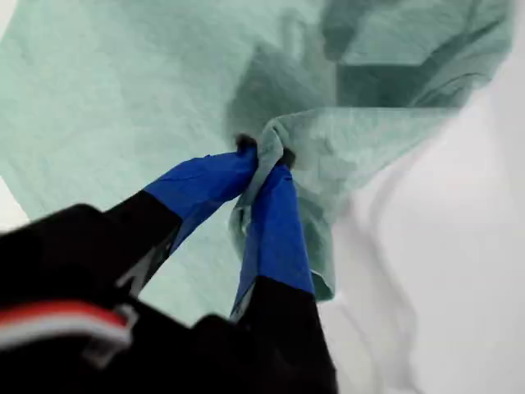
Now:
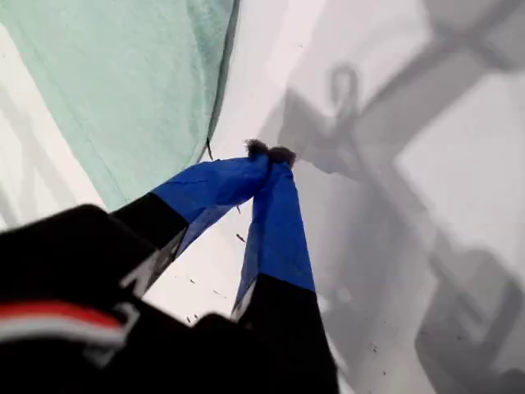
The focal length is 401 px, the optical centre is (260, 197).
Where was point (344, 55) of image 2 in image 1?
[365, 310]
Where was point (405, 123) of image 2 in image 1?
[393, 352]
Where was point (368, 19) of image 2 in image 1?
[384, 303]
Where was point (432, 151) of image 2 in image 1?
[405, 368]
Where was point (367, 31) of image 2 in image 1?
[381, 307]
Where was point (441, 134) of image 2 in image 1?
[411, 363]
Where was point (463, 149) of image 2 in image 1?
[421, 373]
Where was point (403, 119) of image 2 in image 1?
[392, 350]
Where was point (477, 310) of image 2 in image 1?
out of view
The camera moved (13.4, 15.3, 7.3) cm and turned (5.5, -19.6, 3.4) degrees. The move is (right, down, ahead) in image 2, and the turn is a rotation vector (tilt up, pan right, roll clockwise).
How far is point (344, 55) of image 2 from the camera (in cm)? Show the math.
Same point in image 1: (365, 310)
Lens distortion: small
With the camera's turn undone = (365, 310) rotated by (-5.5, 19.6, -3.4) degrees = (551, 365)
Shift in y = 365 − 55 = 310 px
Pixels from centre = 365 − 197 = 168 px
Depth = (focal length × move down − pixels from centre × move ahead) / shift = (401 × 15.3 − 168 × 7.3) / 310 = (6135.3 − 1226.4) / 310 = 4908.9 / 310 = 15.8 cm
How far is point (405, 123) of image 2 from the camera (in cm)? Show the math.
Same point in image 1: (393, 352)
Lens distortion: small
With the camera's turn undone = (393, 352) rotated by (-5.5, 19.6, -3.4) degrees = (599, 423)
Shift in y = 423 − 123 = 300 px
Pixels from centre = 423 − 197 = 226 px
Depth = (focal length × move down − pixels from centre × move ahead) / shift = (401 × 15.3 − 226 × 7.3) / 300 = (6135.3 − 1649.8) / 300 = 4485.5 / 300 = 15.0 cm
